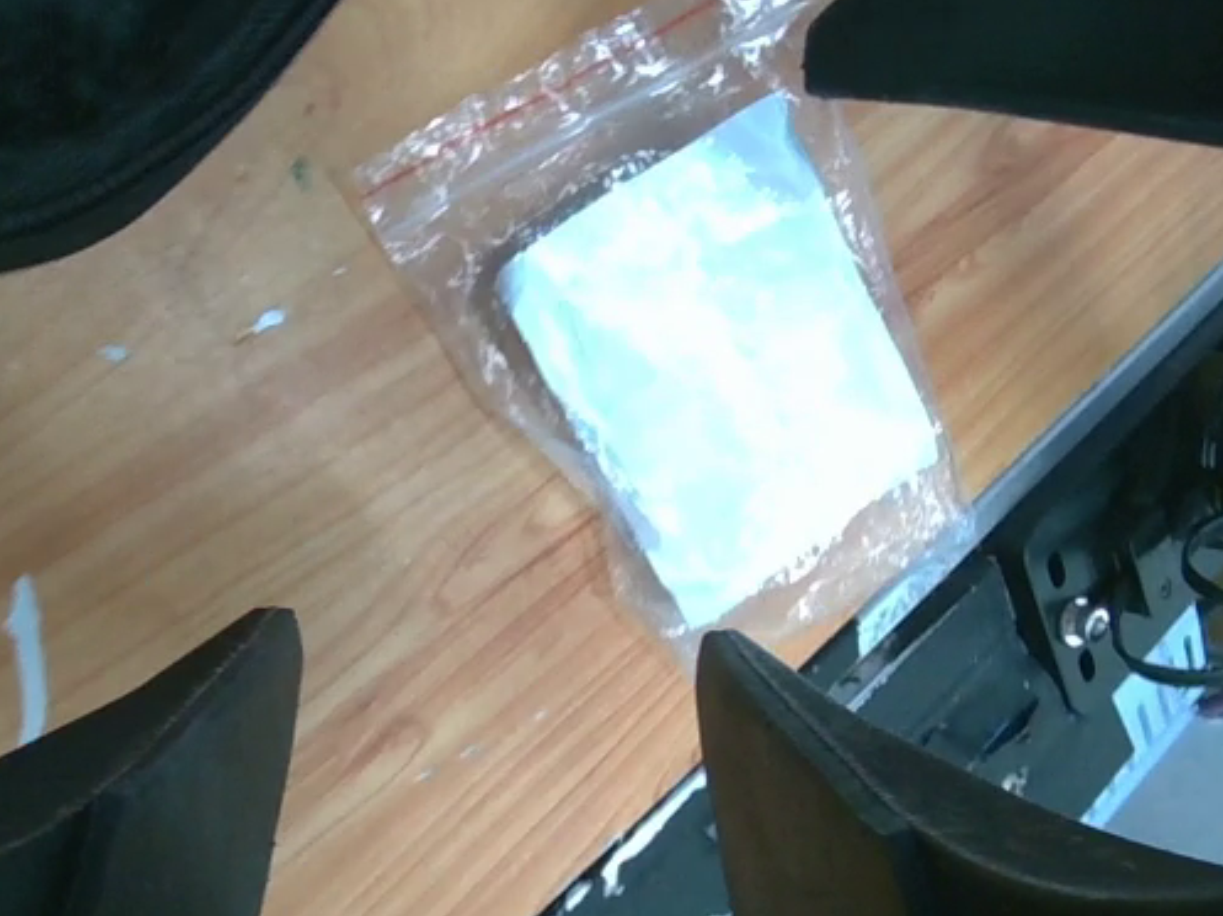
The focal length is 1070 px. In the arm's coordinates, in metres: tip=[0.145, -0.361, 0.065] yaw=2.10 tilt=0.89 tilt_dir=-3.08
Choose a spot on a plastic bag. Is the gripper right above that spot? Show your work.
Plastic bag: at (621, 212)
Going straight down, the gripper lands at: (351, 587)
Offset right in the picture ≈ 0.047 m
Offset up in the picture ≈ 0.070 m
Picture right, in the arm's axes = (cos(yaw), sin(yaw)) = (cos(2.10), sin(2.10)) = (-0.505, 0.863)
Picture up, in the arm's axes = (-sin(yaw), cos(yaw)) = (-0.863, -0.505)
Move = offset right × picture right + offset up × picture up = 0.047 × (-0.505, 0.863) + 0.070 × (-0.863, -0.505) = (-0.084, 0.005) m
Target = tip + move = (0.145, -0.361) + (-0.084, 0.005) = (0.061, -0.356) m
Length of the move = √((-0.084)² + 0.005²) = 0.084 m
Lined up (within 0.02 m)? 0.084 ≥ 0.02, so no
